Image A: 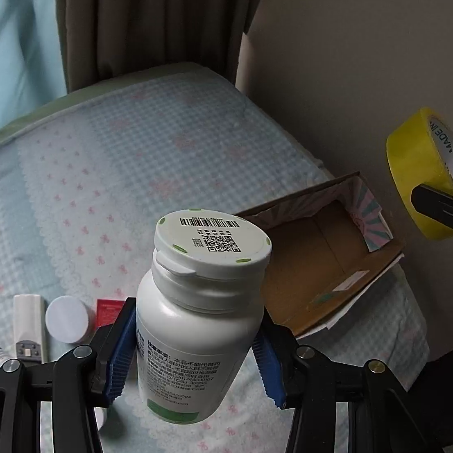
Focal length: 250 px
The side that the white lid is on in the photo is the left.
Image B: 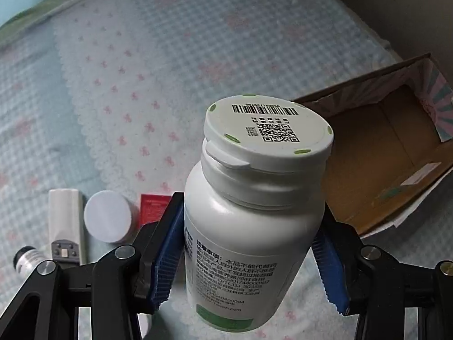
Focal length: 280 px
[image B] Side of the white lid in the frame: left.
